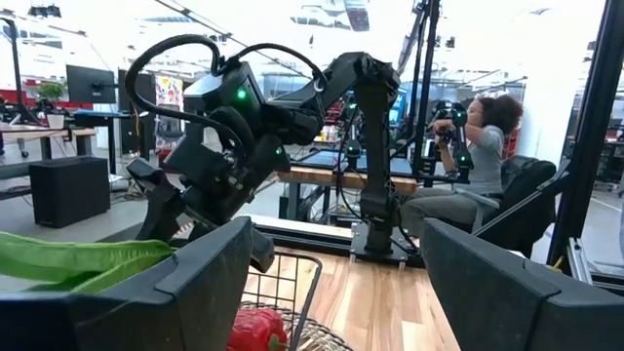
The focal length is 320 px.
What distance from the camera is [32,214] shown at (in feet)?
9.866

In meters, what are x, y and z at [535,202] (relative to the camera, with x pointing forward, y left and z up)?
(0.623, -0.441, -0.048)

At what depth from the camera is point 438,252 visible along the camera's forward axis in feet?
0.308

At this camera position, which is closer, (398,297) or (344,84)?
(344,84)

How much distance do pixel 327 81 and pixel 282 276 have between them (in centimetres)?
38.4

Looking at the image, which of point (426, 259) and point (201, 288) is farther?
point (426, 259)

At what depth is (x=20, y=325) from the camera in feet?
0.113

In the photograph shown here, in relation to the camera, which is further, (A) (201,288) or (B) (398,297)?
(B) (398,297)

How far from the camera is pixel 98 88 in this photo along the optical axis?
12.260 feet

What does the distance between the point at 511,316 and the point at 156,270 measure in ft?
0.247

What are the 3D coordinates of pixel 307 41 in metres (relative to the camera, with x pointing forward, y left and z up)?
(4.739, 0.099, 2.055)

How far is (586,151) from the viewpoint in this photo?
57.4cm

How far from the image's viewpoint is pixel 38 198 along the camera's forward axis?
2.784 metres

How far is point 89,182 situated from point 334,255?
320.9 cm

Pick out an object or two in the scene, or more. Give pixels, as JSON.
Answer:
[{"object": "person", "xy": [485, 152]}]

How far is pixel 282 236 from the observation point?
786 mm

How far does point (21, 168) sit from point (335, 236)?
3.543 m

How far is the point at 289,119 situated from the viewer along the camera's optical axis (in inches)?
13.51
